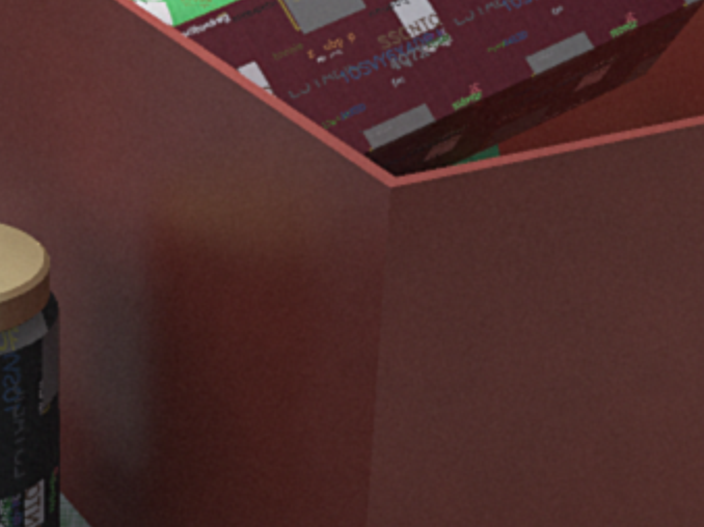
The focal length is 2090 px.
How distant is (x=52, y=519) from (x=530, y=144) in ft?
1.028

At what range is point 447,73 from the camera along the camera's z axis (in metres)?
0.725

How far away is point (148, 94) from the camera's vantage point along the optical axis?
68.9 cm

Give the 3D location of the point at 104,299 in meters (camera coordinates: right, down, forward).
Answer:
(-0.089, 0.013, 0.753)

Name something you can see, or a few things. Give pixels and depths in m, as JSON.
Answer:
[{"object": "box", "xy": [470, 17], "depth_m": 0.735}]

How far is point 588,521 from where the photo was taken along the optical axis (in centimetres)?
67.1

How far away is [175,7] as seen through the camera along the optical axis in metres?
0.831

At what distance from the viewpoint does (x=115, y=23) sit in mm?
700

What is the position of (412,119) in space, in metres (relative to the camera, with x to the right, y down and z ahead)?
(0.021, -0.049, 0.715)

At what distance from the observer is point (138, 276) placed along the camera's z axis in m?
0.724

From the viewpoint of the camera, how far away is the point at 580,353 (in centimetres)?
63.7

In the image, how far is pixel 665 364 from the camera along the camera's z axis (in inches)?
25.99
